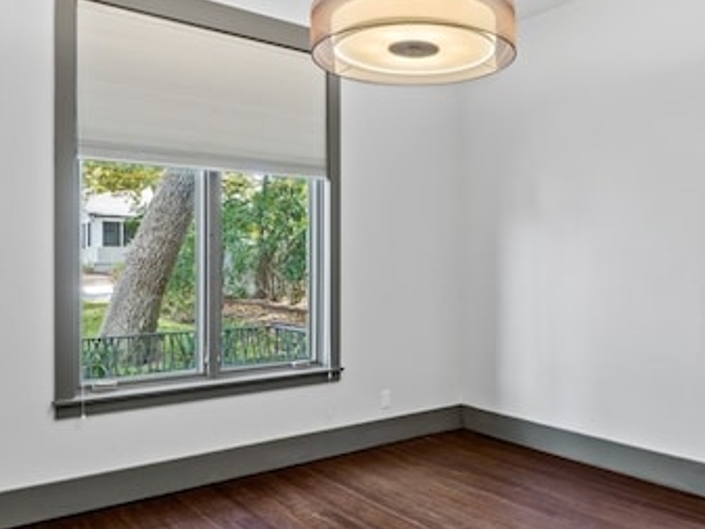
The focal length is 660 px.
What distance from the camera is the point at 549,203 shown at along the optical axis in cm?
443

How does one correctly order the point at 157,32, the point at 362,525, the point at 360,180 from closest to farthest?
the point at 362,525
the point at 157,32
the point at 360,180

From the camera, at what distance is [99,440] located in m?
3.75

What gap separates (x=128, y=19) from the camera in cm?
386

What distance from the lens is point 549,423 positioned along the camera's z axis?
173 inches

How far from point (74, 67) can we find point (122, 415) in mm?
1859

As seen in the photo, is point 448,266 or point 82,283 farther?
point 448,266

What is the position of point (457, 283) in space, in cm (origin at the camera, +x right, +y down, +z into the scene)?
(84, 15, 515)

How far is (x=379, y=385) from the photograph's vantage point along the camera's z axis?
15.6 ft

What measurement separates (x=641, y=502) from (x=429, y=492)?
118cm

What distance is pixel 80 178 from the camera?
149 inches

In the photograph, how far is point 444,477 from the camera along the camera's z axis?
3.97 m

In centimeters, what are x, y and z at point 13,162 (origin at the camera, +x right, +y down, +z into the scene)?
(-165, -50, 355)

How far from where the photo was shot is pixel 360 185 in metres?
4.68

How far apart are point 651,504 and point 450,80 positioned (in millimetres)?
2497

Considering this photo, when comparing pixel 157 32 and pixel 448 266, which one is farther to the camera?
pixel 448 266

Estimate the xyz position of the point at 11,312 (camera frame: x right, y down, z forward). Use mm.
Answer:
(-1655, 243, 3530)

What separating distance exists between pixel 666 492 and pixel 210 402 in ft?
8.98

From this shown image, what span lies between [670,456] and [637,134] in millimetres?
1939

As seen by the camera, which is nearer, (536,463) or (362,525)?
(362,525)

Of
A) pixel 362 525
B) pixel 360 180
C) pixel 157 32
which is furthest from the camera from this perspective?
pixel 360 180

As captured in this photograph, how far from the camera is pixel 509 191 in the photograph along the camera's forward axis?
4.74m

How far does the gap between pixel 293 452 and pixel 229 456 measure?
0.44 meters
